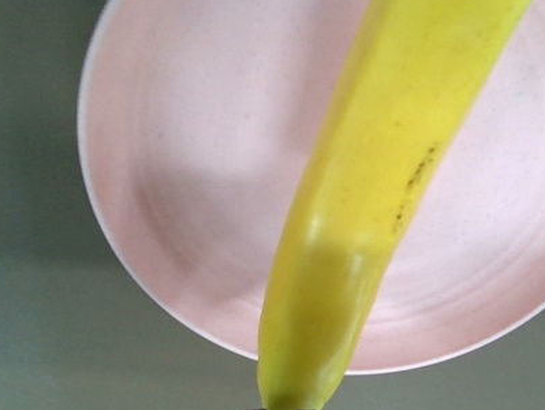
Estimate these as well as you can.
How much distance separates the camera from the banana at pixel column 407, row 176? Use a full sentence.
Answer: The camera sees the banana at pixel column 407, row 176 at a depth of 12.5 centimeters.
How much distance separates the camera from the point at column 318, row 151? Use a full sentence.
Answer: The camera sees the point at column 318, row 151 at a depth of 13.6 centimeters.
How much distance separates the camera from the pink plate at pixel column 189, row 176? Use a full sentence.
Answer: The camera sees the pink plate at pixel column 189, row 176 at a depth of 20.7 centimeters.
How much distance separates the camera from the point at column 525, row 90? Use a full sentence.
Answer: The camera sees the point at column 525, row 90 at a depth of 18.4 centimeters.
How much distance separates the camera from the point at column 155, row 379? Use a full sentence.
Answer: The camera sees the point at column 155, row 379 at a depth of 28.1 centimeters.
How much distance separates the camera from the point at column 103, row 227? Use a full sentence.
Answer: The camera sees the point at column 103, row 227 at a depth of 20.2 centimeters.
